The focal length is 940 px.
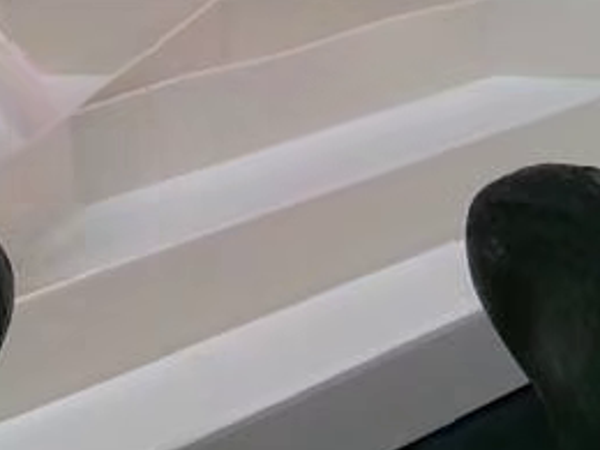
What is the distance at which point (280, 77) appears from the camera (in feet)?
0.75

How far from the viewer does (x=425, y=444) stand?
190mm

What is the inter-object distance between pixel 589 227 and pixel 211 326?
0.09 meters

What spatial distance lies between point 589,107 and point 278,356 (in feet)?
0.29

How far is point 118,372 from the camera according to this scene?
6.19 inches

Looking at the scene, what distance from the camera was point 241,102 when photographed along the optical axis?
0.738 feet

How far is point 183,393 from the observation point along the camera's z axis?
0.15 metres

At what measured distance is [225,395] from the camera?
154 mm

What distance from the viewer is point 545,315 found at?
0.301ft

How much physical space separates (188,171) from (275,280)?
0.195ft

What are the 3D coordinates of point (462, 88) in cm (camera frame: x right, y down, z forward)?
(4.4, -3.8, 26.8)

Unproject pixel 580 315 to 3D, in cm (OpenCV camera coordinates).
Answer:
(2.4, 0.8, 8.6)

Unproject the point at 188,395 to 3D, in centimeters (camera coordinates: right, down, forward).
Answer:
(-1.9, 2.8, 15.4)

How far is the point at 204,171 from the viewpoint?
0.22 meters

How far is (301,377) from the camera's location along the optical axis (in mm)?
159
